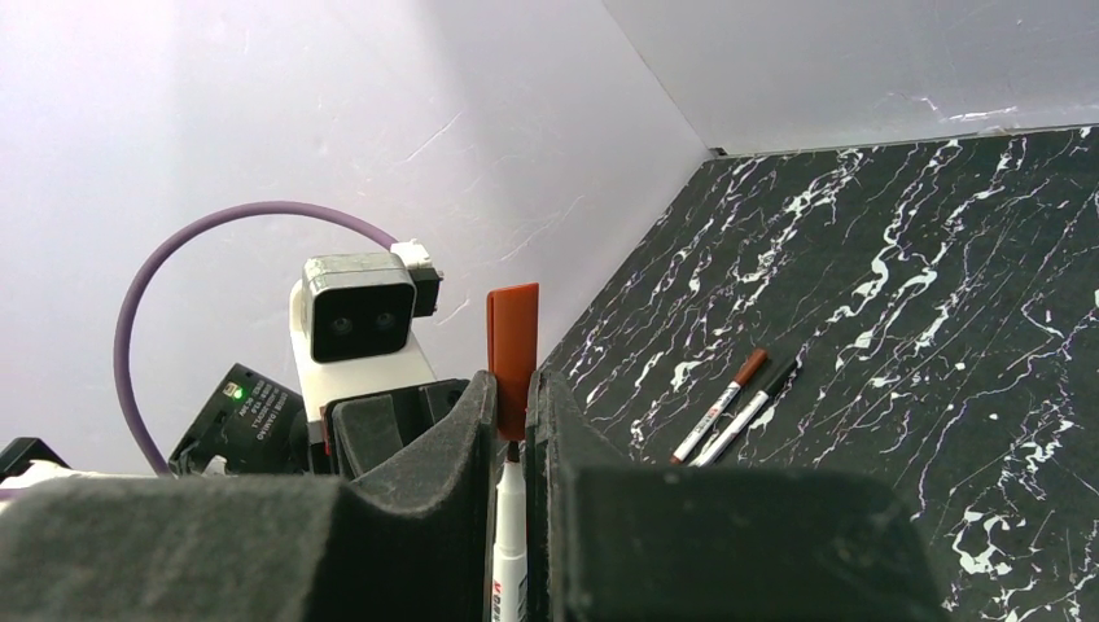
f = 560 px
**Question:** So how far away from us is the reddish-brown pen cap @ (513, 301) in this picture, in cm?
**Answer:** around 14.0 cm

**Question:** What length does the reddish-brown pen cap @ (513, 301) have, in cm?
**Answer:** around 3.8 cm

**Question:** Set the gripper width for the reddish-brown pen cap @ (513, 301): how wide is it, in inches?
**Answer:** around 0.5 in

